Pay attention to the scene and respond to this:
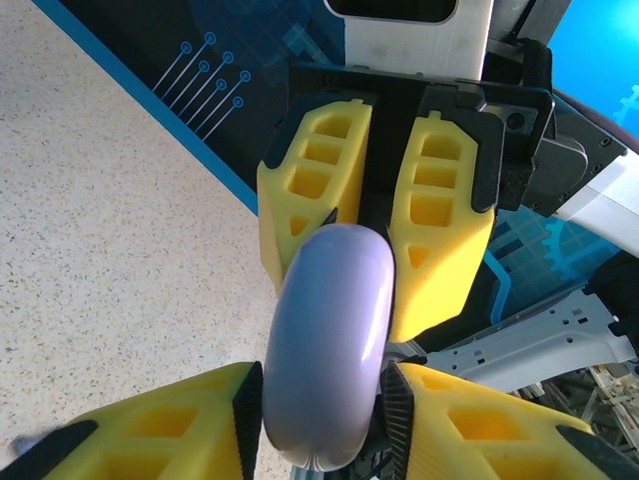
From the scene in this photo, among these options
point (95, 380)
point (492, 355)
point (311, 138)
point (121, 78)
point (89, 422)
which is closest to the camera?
point (89, 422)

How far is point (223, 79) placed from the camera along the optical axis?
2.029 feet

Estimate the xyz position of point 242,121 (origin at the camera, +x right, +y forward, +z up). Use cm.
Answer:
(-12.9, 64.9, 19.7)

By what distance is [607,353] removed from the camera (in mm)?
378

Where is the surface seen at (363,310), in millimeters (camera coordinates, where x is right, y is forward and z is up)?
(8, 73, -13)

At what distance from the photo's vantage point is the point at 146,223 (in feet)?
1.52

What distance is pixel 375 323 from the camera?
75mm

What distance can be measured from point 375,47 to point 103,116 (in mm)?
487

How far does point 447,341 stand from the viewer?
0.83 m

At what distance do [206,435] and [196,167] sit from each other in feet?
1.93

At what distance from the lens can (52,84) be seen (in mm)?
472

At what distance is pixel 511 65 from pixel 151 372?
1.231 feet

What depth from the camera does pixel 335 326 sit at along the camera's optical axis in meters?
0.07

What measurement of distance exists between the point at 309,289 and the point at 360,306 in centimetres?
1.0

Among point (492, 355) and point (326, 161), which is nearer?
point (326, 161)

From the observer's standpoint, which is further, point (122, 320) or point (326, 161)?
point (122, 320)

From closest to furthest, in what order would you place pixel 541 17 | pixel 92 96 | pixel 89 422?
1. pixel 89 422
2. pixel 541 17
3. pixel 92 96

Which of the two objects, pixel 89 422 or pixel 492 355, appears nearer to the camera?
pixel 89 422

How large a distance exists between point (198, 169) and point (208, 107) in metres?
0.12

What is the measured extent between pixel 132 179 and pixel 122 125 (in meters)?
0.10

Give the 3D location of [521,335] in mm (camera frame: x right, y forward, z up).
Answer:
(219, 418, -104)

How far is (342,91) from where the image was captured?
0.13 meters

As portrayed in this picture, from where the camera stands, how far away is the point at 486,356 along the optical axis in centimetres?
42.6
